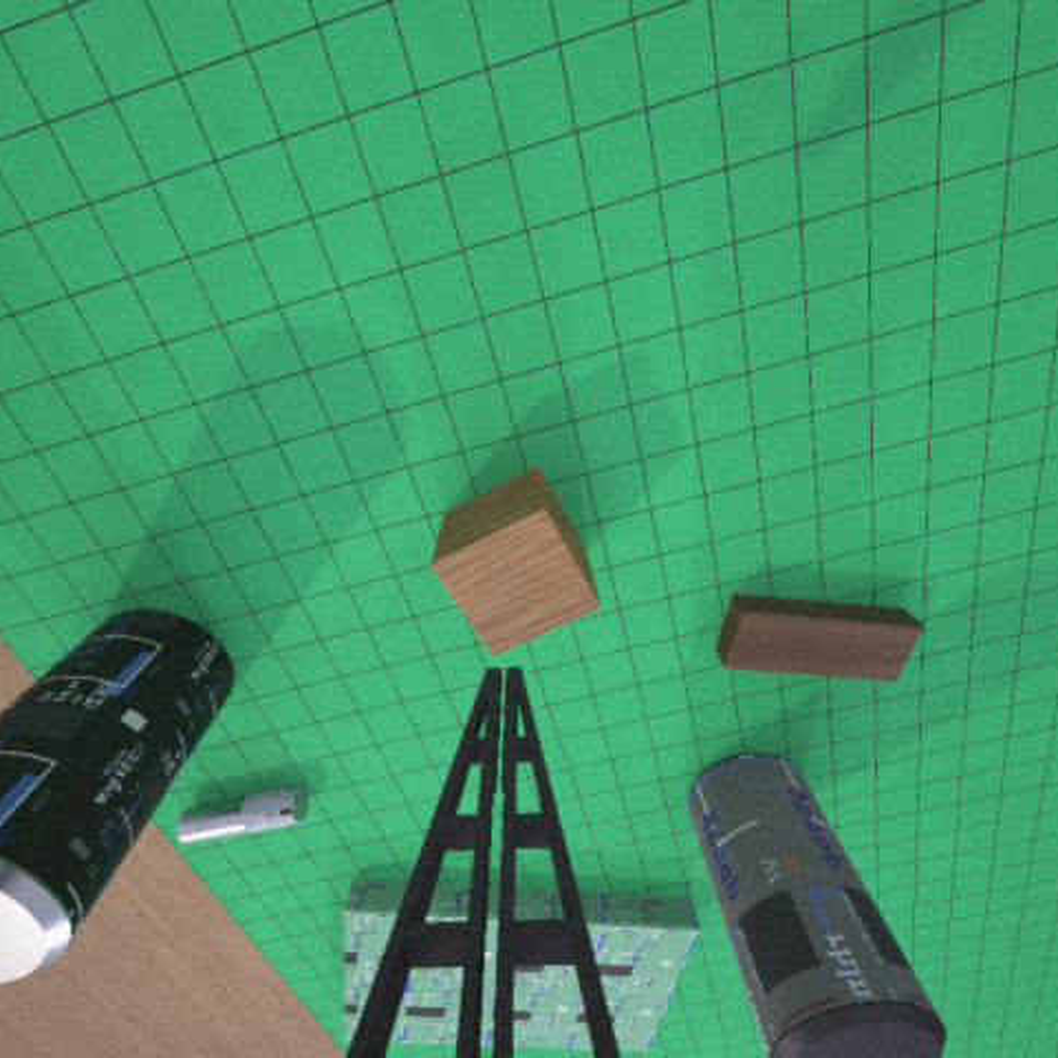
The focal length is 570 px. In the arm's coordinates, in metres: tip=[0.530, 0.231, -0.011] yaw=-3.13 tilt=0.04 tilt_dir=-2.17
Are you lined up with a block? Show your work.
Block: at (514, 563)
Spot straight below the gripper: (506, 545)
Offset right in the picture ≈ 0.003 m
Offset up in the picture ≈ -0.007 m
Picture right, in the arm's axes = (cos(yaw), sin(yaw)) = (cos(-3.13), sin(-3.13)) = (-1.000, -0.012)
Picture up, in the arm's axes = (-sin(yaw), cos(yaw)) = (0.012, -1.000)
Move = offset right × picture right + offset up × picture up = 0.003 × (-1.000, -0.012) + (-0.007) × (0.012, -1.000) = (-0.003, 0.007) m
New position = tip + move = (0.530, 0.231) + (-0.003, 0.007) = (0.527, 0.238) m
Length of the move = √((-0.003)² + 0.007²) = 0.008 m
Lined up (within 0.02 m)? 0.008 < 0.02, so yes
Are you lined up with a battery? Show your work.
Battery: at (243, 814)
Spot straight below the gripper: (506, 545)
Offset right in the picture ≈ -0.148 m
Offset up in the picture ≈ -0.167 m
Picture right, in the arm's axes = (cos(yaw), sin(yaw)) = (cos(-3.13), sin(-3.13)) = (-1.000, -0.012)
Picture up, in the arm's axes = (-sin(yaw), cos(yaw)) = (0.012, -1.000)
Move = offset right × picture right + offset up × picture up = -0.148 × (-1.000, -0.012) + (-0.167) × (0.012, -1.000) = (0.146, 0.169) m
New position = tip + move = (0.530, 0.231) + (0.146, 0.169) = (0.676, 0.400) m
Length of the move = √(0.146² + 0.169²) = 0.223 m
Lined up (within 0.02 m)? 0.223 ≥ 0.02, so no
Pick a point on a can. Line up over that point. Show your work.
Can: at (31, 810)
Spot straight below the gripper: (506, 545)
Offset right in the picture ≈ -0.146 m
Offset up in the picture ≈ -0.053 m
Picture right, in the arm's axes = (cos(yaw), sin(yaw)) = (cos(-3.13), sin(-3.13)) = (-1.000, -0.012)
Picture up, in the arm's axes = (-sin(yaw), cos(yaw)) = (0.012, -1.000)
Move = offset right × picture right + offset up × picture up = -0.146 × (-1.000, -0.012) + (-0.053) × (0.012, -1.000) = (0.145, 0.055) m
New position = tip + move = (0.530, 0.231) + (0.145, 0.055) = (0.675, 0.286) m
Length of the move = √(0.145² + 0.055²) = 0.155 m
Lined up already (within 0.02 m)? 0.155 ≥ 0.02, so no
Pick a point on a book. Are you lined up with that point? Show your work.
Book: at (545, 997)
Spot straight below the gripper: (506, 545)
Offset right in the picture ≈ 0.007 m
Offset up in the picture ≈ -0.349 m
Picture right, in the arm's axes = (cos(yaw), sin(yaw)) = (cos(-3.13), sin(-3.13)) = (-1.000, -0.012)
Picture up, in the arm's axes = (-sin(yaw), cos(yaw)) = (0.012, -1.000)
Move = offset right × picture right + offset up × picture up = 0.007 × (-1.000, -0.012) + (-0.349) × (0.012, -1.000) = (-0.011, 0.349) m
New position = tip + move = (0.530, 0.231) + (-0.011, 0.349) = (0.519, 0.580) m
Length of the move = √((-0.011)² + 0.349²) = 0.349 m
Lined up (within 0.02 m)? 0.349 ≥ 0.02, so no
